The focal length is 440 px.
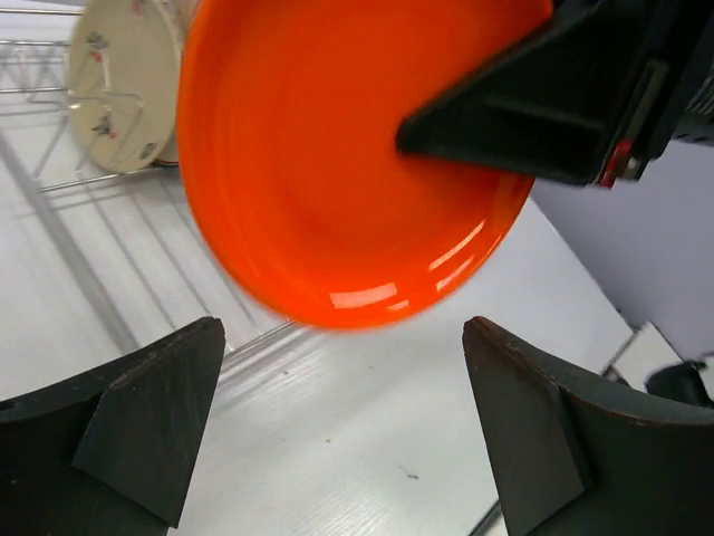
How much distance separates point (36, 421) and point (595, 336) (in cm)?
72.3

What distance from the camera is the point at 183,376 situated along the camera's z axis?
0.117 meters

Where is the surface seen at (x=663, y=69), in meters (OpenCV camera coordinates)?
(0.110, -0.074, 0.156)

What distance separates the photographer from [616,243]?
772 millimetres

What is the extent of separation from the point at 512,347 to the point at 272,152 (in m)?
0.092

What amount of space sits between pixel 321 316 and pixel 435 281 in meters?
0.053

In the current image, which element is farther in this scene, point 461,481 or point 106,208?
point 461,481

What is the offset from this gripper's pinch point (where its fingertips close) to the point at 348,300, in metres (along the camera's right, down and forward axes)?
(0.001, -0.006, 0.020)

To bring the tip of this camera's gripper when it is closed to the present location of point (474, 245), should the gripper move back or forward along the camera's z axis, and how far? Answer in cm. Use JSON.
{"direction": "forward", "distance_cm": 3.9}

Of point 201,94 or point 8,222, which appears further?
point 8,222

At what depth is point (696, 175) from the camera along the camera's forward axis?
66.7 centimetres

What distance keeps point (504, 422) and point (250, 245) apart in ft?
0.297

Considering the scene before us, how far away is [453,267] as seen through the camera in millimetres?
186

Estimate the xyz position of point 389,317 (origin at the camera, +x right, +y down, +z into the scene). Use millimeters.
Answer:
(12, 18, 177)

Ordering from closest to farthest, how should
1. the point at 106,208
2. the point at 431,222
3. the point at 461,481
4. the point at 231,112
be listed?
the point at 231,112
the point at 431,222
the point at 106,208
the point at 461,481

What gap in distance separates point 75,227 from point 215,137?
0.312 meters

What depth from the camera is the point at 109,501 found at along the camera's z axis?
3.26 inches

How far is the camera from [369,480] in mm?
374

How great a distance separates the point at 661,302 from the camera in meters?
0.745

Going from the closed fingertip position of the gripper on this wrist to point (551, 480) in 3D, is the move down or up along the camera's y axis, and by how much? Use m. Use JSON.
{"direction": "down", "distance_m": 0.024}

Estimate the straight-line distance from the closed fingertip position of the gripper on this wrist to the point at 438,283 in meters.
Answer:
0.054

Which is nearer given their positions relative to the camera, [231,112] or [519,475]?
[519,475]

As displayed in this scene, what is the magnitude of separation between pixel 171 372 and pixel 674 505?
103 millimetres

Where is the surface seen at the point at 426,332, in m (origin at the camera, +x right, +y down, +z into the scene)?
(0.075, 0.066, 0.495)

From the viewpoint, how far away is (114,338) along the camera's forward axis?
1.093 ft

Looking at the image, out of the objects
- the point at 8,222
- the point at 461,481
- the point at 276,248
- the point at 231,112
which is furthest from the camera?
the point at 461,481

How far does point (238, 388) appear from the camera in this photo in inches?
14.18
